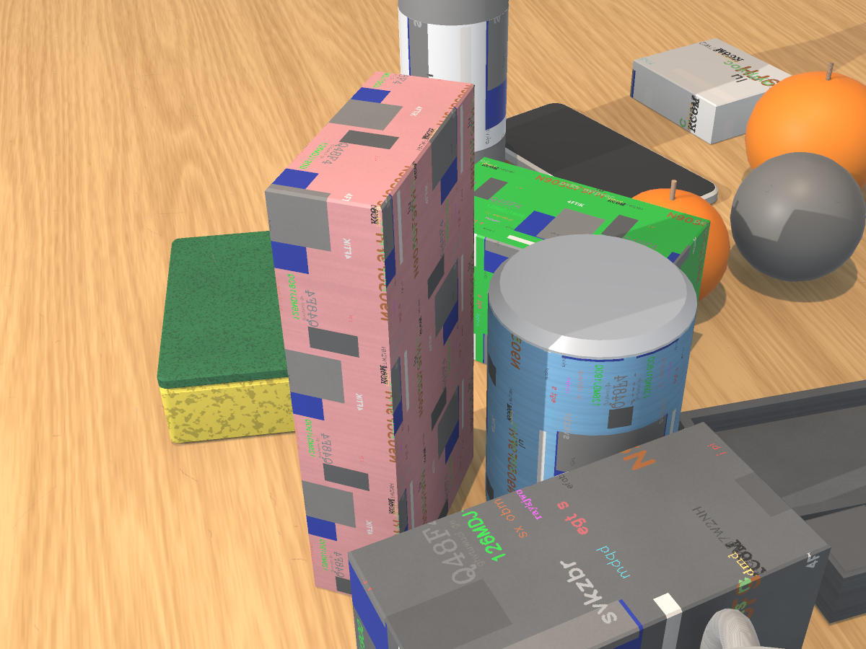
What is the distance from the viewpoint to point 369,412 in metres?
0.35

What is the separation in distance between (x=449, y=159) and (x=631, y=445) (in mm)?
121

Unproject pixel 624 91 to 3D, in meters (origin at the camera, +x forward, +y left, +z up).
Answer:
(0.768, -0.135, 0.163)

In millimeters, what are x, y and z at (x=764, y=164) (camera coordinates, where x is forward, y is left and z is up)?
(560, -170, 82)

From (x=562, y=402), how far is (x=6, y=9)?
0.74 metres

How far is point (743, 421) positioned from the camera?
48.3 centimetres

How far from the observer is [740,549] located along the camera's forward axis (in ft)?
1.10

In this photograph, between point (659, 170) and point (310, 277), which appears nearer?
point (310, 277)

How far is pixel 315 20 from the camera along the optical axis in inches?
34.88

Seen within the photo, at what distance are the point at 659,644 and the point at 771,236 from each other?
279 mm

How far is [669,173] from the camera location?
65.7cm

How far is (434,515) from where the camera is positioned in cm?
42.8

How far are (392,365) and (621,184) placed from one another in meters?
0.34

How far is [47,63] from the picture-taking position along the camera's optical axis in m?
0.83

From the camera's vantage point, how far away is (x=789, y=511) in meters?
0.35

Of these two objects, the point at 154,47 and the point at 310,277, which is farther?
the point at 154,47

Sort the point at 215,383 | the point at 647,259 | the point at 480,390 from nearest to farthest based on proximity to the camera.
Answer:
the point at 647,259 → the point at 215,383 → the point at 480,390
